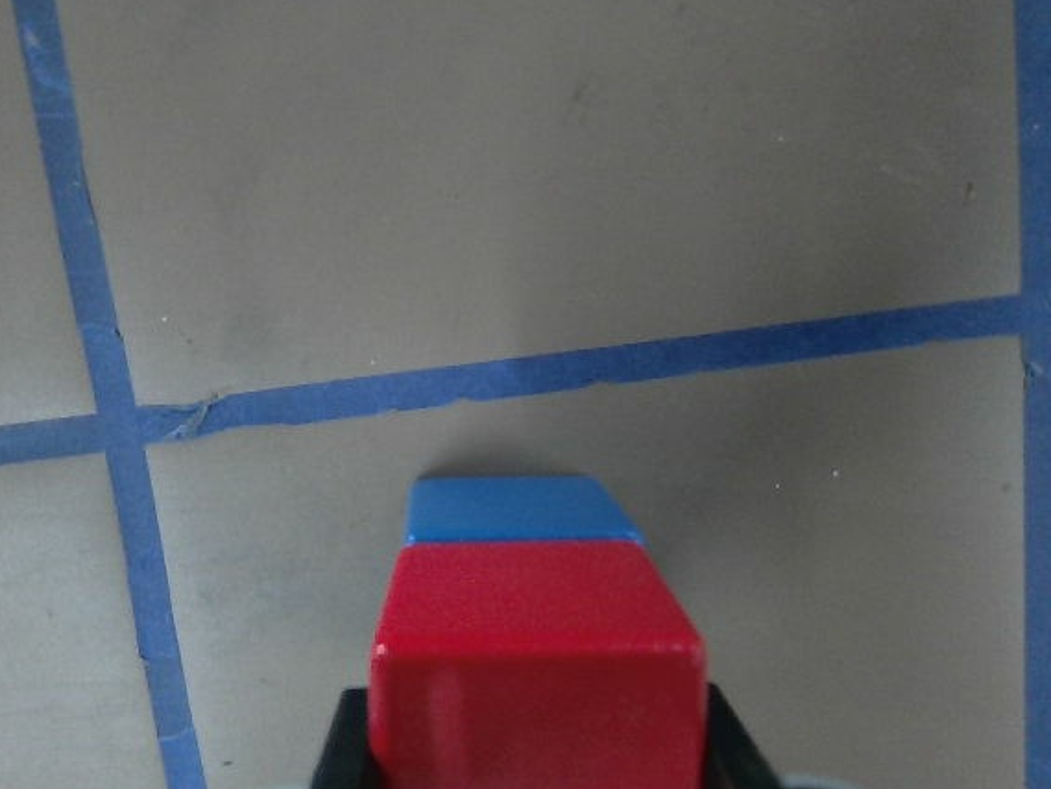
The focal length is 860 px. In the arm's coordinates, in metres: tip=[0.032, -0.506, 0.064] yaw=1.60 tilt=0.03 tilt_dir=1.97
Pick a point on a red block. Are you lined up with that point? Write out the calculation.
Red block: at (540, 669)
Going straight down, the gripper lands at: (526, 730)
Gap right in the picture ≈ 0.000 m
Gap up in the picture ≈ 0.022 m
Picture right, in the arm's axes = (cos(yaw), sin(yaw)) = (cos(1.60), sin(1.60)) = (-0.029, 1.000)
Picture up, in the arm's axes = (-sin(yaw), cos(yaw)) = (-1.000, -0.029)
Move = gap right × picture right + gap up × picture up = 0.000 × (-0.029, 1.000) + 0.022 × (-1.000, -0.029) = (-0.022, -0.001) m
Target = tip + move = (0.032, -0.506) + (-0.022, -0.001) = (0.010, -0.507) m
Length of the move = √((-0.022)² + (-0.001)²) = 0.022 m
Lined up (within 0.02 m)? 0.022 ≥ 0.02, so no
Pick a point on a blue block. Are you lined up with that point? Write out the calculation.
Blue block: at (453, 509)
Going straight down, the gripper lands at: (526, 730)
Gap right in the picture ≈ -0.013 m
Gap up in the picture ≈ 0.034 m
Picture right, in the arm's axes = (cos(yaw), sin(yaw)) = (cos(1.60), sin(1.60)) = (-0.029, 1.000)
Picture up, in the arm's axes = (-sin(yaw), cos(yaw)) = (-1.000, -0.029)
Move = gap right × picture right + gap up × picture up = -0.013 × (-0.029, 1.000) + 0.034 × (-1.000, -0.029) = (-0.034, -0.014) m
Target = tip + move = (0.032, -0.506) + (-0.034, -0.014) = (-0.002, -0.520) m
Length of the move = √((-0.034)² + (-0.014)²) = 0.037 m
Lined up (within 0.02 m)? 0.037 ≥ 0.02, so no
